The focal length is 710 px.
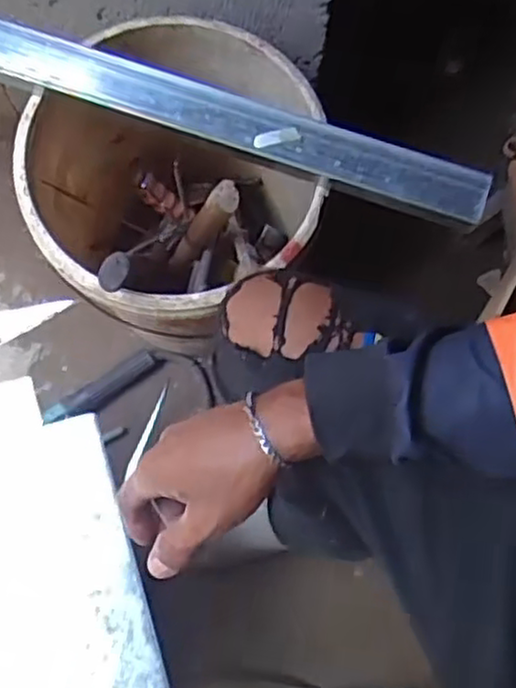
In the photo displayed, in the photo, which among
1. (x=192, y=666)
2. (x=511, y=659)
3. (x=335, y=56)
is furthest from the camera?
(x=335, y=56)

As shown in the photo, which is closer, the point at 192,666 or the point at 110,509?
the point at 110,509

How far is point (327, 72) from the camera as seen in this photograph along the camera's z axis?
47.79 inches

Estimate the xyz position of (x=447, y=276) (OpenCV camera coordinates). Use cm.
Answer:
(27.3, -9.7, 101.6)

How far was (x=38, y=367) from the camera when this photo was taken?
982 mm

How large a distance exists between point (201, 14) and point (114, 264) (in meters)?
0.304

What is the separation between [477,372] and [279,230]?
623 mm

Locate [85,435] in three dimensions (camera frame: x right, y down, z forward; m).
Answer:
(-0.161, 0.085, 0.663)

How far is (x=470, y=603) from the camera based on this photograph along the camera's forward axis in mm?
419

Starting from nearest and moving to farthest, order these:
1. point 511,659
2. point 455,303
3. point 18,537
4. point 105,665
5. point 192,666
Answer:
point 511,659 < point 105,665 < point 18,537 < point 192,666 < point 455,303

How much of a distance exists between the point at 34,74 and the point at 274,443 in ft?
1.484

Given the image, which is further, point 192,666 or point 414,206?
point 192,666

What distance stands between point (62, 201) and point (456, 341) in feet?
1.620

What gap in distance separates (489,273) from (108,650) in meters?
0.716

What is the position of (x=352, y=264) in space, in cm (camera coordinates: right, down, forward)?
(13.2, -11.0, 98.3)

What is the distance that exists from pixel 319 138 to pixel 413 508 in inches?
14.38

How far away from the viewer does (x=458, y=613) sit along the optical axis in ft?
1.374

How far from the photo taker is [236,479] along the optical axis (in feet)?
1.365

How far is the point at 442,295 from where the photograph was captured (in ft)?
3.398

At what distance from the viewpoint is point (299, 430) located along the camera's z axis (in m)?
0.405

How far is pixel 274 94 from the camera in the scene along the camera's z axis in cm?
74.0

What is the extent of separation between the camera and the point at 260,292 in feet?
1.584

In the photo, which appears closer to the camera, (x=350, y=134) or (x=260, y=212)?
(x=350, y=134)
